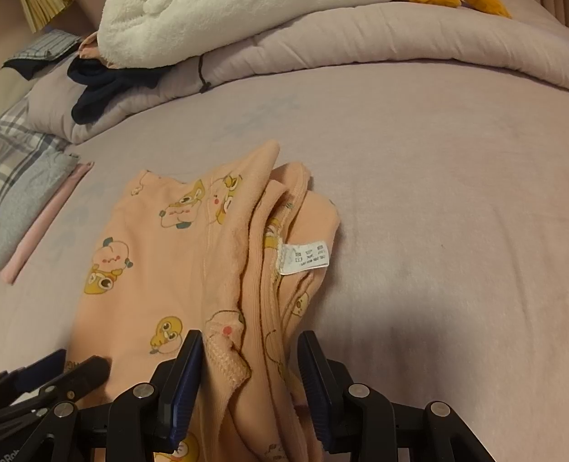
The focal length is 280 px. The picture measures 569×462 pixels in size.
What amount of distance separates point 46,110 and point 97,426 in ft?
2.656

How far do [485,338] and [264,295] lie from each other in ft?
0.373

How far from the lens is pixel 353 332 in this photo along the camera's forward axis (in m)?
0.131

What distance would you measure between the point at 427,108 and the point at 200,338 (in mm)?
274

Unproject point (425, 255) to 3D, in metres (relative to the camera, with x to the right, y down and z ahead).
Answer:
(0.082, 0.012, 0.147)

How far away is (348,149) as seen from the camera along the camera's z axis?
0.723 ft

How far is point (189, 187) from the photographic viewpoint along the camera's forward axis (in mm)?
217

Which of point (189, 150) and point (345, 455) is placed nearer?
point (345, 455)

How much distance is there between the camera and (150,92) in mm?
443

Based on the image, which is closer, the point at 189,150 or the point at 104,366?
the point at 104,366

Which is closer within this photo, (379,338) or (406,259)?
(379,338)

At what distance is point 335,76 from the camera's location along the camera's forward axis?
31.8cm

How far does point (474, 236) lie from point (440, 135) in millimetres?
106

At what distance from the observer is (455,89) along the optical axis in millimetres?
243

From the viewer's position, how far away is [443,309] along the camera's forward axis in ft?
0.410

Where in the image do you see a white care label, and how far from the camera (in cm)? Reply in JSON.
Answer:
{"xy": [304, 257], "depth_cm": 12.1}

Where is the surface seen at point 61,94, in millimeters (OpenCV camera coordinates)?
(-550, -386, 494)

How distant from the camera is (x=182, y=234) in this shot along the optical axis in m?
0.172
